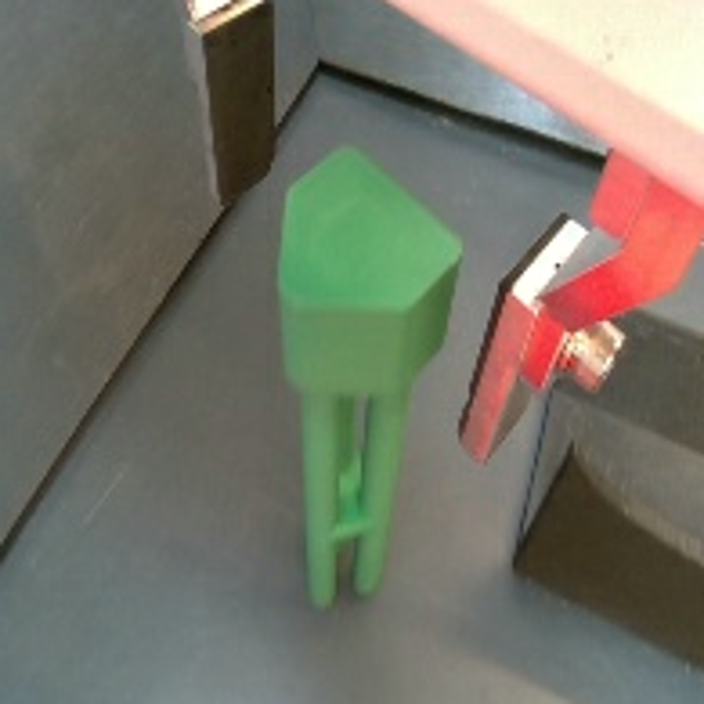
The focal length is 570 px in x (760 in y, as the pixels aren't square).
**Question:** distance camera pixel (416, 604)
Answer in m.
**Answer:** 0.244

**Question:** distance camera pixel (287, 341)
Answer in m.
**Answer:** 0.132

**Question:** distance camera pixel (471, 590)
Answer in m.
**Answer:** 0.248

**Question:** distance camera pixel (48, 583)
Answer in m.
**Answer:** 0.240

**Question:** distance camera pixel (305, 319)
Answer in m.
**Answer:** 0.124

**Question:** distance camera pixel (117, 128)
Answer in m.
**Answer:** 0.301

